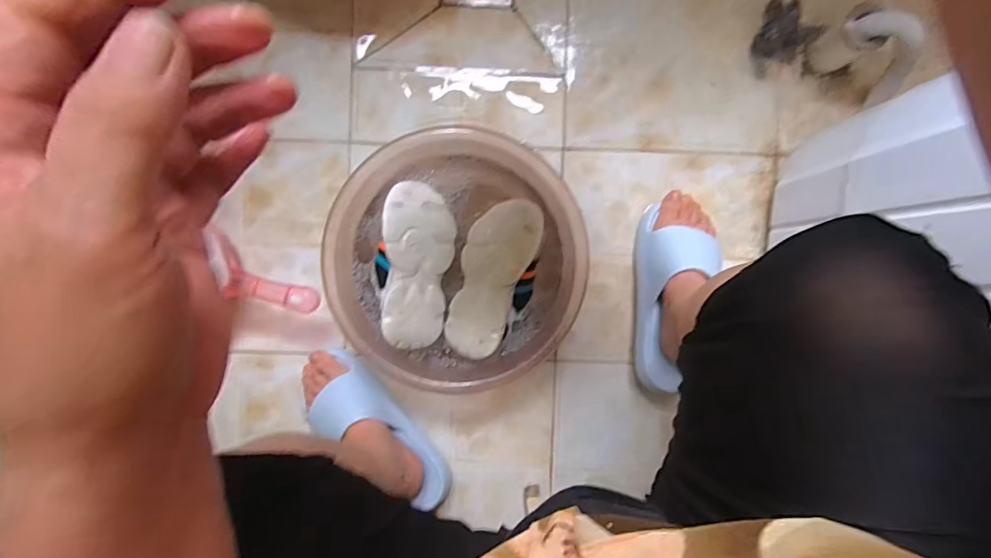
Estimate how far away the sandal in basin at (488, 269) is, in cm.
57.7
